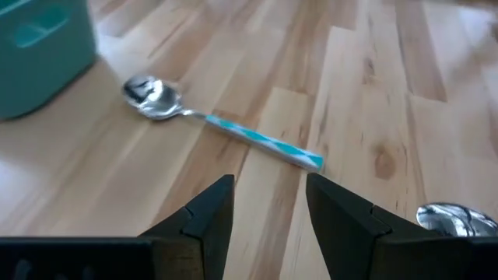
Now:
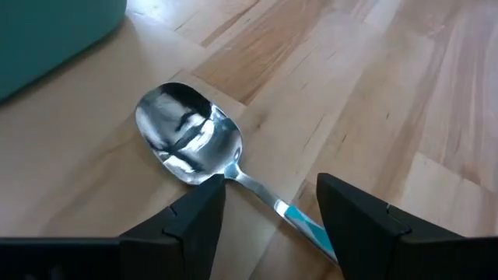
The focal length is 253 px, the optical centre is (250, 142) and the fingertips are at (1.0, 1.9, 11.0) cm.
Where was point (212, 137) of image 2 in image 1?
[161, 94]
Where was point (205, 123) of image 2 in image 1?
[155, 87]
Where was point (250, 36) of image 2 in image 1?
[175, 48]
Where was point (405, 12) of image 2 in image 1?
[268, 18]
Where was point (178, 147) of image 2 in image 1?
[144, 101]
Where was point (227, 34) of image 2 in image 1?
[162, 49]
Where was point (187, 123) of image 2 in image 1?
[145, 87]
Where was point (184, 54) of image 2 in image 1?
[138, 65]
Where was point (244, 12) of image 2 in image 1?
[170, 36]
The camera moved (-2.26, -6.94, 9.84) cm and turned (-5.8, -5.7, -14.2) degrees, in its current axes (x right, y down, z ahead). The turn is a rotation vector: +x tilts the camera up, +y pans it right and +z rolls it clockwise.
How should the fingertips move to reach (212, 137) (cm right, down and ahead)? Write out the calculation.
Same point in image 1: (161, 94)
Lens distortion: small
Without the rotation = (161, 94) rotated by (5.8, 5.7, 14.2) degrees = (204, 51)
Shift in y = 51 - 137 = -86 px
Pixels from centre = 51 - 142 = -91 px
Depth = (focal length * move down - pixels from centre * move ahead) / shift = (253 * (-6.94) - (-91) * 9.84) / (-86) = (-1755.82 - (-895.44)) / (-86) = -860.38 / (-86) = 10.0 cm
Right of the camera = (x - centre x) * depth / focal length = (212 - 250) * 10.0 / 253 = -1.5 cm
Down from the camera = (y - centre y) * depth / focal length = (137 - 142) * 10.0 / 253 = -0.2 cm
From the fingertips = (right, down, depth) - fingertips = (-1.5, -0.2, 10.0) - (1.0, 1.9, 11.0) = (-2.5, -2.1, -1.0) cm
Between the fingers? no
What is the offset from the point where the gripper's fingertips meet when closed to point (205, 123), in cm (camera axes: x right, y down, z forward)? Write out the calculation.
Same point in image 1: (155, 87)
Lens distortion: small
Without the rotation = (155, 87) rotated by (5.8, 5.7, 14.2) degrees = (199, 43)
Shift in y = 43 - 123 = -80 px
Pixels from centre = 43 - 142 = -99 px
Depth = (focal length * move down - pixels from centre * move ahead) / shift = (253 * (-6.94) - (-99) * 9.84) / (-80) = (-1755.82 - (-974.16)) / (-80) = -781.66 / (-80) = 9.8 cm
Right of the camera = (x - centre x) * depth / focal length = (205 - 250) * 9.8 / 253 = -1.7 cm
Down from the camera = (y - centre y) * depth / focal length = (123 - 142) * 9.8 / 253 = -0.7 cm
From the fingertips = (right, down, depth) - fingertips = (-1.7, -0.7, 9.8) - (1.0, 1.9, 11.0) = (-2.7, -2.6, -1.2) cm
Between the fingers? no
